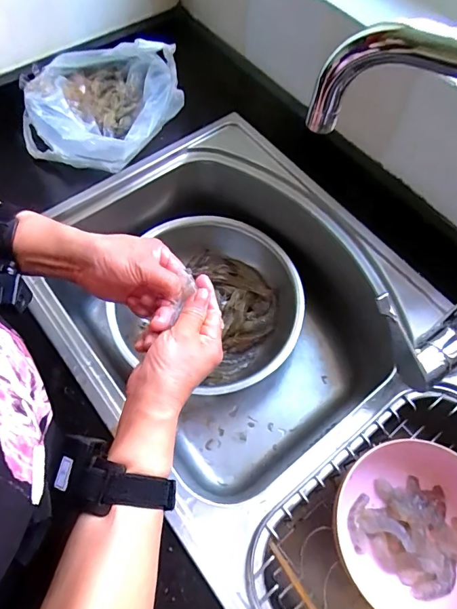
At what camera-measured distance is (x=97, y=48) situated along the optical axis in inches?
27.27

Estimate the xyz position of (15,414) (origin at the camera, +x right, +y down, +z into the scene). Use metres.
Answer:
(-0.116, 0.060, 0.229)

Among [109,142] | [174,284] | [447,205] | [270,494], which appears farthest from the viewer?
[447,205]

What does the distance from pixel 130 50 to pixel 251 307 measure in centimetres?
47.0

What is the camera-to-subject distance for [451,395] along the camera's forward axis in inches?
20.34

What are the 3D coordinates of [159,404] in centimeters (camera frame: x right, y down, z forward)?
(-5.5, 8.0, 33.5)

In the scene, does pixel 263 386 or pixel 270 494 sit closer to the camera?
pixel 270 494

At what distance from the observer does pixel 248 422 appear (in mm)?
683

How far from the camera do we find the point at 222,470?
0.643 m

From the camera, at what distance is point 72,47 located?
70.3 centimetres

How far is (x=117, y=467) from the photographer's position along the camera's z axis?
11.97 inches

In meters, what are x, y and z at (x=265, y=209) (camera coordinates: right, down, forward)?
(0.063, -0.163, 0.713)

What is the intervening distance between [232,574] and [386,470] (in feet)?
0.716

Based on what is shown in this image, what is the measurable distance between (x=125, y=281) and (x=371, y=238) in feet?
1.258

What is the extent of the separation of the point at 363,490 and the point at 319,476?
8.1 cm

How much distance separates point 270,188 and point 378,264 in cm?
20.8

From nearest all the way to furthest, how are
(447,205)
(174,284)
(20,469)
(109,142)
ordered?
(20,469), (174,284), (109,142), (447,205)

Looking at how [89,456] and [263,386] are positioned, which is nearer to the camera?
[89,456]

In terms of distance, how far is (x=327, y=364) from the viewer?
735 mm

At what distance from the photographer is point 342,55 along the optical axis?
0.942 feet

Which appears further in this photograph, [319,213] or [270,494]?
[319,213]

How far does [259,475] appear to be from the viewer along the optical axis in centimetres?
63.8

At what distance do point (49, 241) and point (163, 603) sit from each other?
367 millimetres
